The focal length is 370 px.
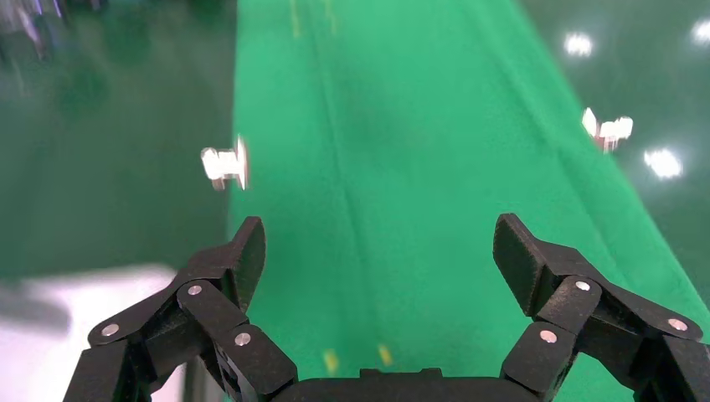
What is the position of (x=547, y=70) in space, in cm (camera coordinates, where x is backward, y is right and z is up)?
(-63.7, 33.3, 23.6)

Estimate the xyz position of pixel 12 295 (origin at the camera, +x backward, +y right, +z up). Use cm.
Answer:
(-50.6, -48.2, -12.6)

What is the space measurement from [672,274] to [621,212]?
0.094 metres

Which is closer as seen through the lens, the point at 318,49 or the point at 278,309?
the point at 278,309

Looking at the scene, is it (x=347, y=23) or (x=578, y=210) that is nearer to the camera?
(x=578, y=210)

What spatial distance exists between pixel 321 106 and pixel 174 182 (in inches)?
10.45

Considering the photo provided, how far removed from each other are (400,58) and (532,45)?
245 millimetres

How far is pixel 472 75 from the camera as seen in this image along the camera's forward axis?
635 millimetres

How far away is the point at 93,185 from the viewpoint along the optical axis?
58.3cm

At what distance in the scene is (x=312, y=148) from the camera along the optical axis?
0.576 meters

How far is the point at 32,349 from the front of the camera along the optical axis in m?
0.467

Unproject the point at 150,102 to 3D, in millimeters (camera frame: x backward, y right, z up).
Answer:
(-658, -376, 186)

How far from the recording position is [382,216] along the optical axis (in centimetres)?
51.2

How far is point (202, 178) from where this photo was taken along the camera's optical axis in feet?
1.867

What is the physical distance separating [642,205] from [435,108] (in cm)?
32.6

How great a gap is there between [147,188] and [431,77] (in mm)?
504

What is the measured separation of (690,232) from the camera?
1.564 feet

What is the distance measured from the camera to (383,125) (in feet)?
1.942

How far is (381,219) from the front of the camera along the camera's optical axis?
51.0 cm

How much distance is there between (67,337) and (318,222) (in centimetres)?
35.8

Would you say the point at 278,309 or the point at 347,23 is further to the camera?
the point at 347,23
